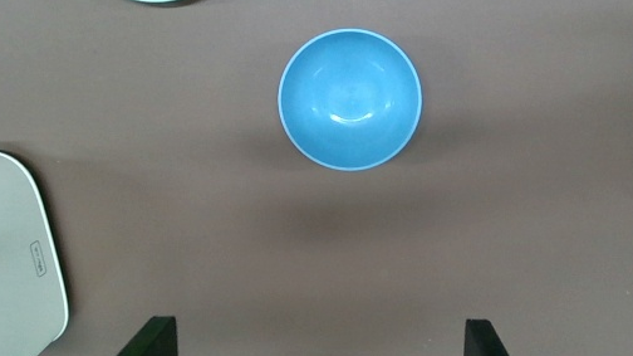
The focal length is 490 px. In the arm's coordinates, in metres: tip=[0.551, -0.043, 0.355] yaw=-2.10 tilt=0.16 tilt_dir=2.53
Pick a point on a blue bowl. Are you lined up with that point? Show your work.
Blue bowl: pixel (348, 92)
Spot straight below the gripper: (348, 122)
Gap right in the picture: about 0.001 m
Gap up in the picture: about 0.031 m
Picture right, in the arm's axes = (cos(yaw), sin(yaw)) = (cos(-2.10), sin(-2.10)) = (-0.505, -0.863)
Picture up, in the arm's axes = (-sin(yaw), cos(yaw)) = (0.863, -0.505)
Move = gap right * picture right + gap up * picture up = 0.001 * (-0.505, -0.863) + 0.031 * (0.863, -0.505) = (0.026, -0.017) m
Target = tip + move = (0.551, -0.043) + (0.026, -0.017) = (0.577, -0.060) m
Length of the move = sqrt(0.026^2 + (-0.017)^2) = 0.031 m
Lined up (within 0.02 m)? 0.031 >= 0.02, so no
